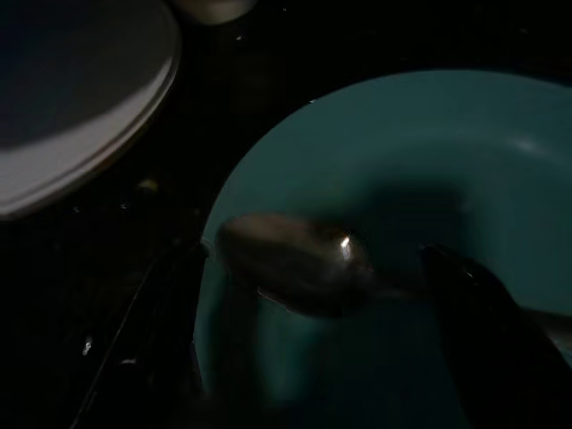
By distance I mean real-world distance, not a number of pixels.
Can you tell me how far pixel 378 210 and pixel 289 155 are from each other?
5.1 cm

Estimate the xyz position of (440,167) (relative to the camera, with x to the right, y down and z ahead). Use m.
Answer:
(0.070, -0.020, 0.170)

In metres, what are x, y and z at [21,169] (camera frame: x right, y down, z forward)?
(-0.151, -0.024, 0.204)

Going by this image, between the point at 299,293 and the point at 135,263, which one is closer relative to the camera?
the point at 299,293

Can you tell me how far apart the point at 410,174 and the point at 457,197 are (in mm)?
23

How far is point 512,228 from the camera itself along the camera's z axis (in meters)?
0.149

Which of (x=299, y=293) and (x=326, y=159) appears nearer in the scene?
(x=299, y=293)

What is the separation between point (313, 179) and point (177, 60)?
0.455ft

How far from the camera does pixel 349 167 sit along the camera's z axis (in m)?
0.176

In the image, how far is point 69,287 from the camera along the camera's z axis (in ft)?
0.571

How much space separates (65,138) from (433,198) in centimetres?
20.4

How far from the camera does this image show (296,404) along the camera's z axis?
4.78 inches

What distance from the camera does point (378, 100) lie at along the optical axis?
7.41 inches

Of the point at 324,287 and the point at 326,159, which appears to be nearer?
the point at 324,287

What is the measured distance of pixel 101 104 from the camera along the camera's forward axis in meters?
0.222

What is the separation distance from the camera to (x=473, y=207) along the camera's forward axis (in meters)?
0.156

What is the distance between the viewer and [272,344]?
0.437 feet
